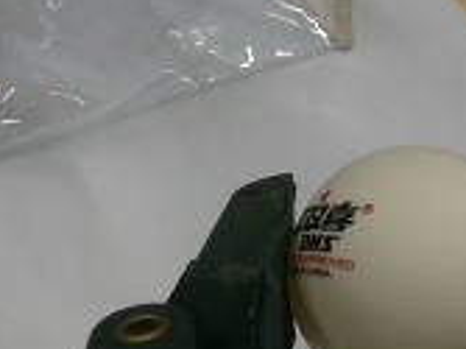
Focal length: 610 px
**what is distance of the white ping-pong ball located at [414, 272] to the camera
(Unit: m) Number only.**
0.074

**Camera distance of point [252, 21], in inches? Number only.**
14.5

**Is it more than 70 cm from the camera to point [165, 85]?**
no

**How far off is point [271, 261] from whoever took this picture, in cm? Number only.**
7.7

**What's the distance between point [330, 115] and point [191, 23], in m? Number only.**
0.098

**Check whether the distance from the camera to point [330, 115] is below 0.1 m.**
no

